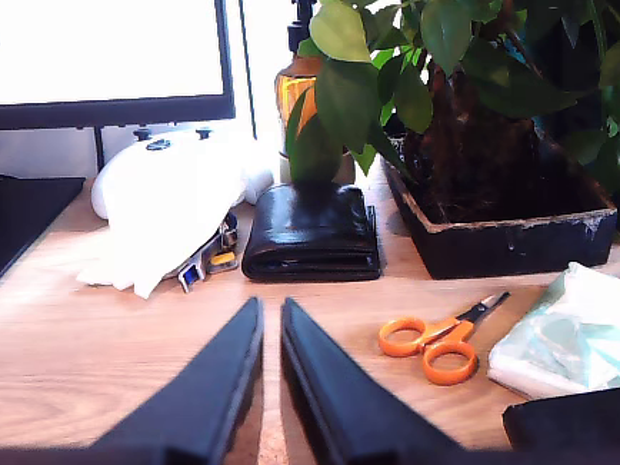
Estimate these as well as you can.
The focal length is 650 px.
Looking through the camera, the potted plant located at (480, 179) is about 48.2 cm away.
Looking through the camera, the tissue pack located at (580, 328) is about 31.8 cm away.
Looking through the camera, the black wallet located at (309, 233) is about 45.1 cm away.
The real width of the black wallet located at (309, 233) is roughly 8.8 cm.
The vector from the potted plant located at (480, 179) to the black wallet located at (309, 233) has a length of 13.8 cm.
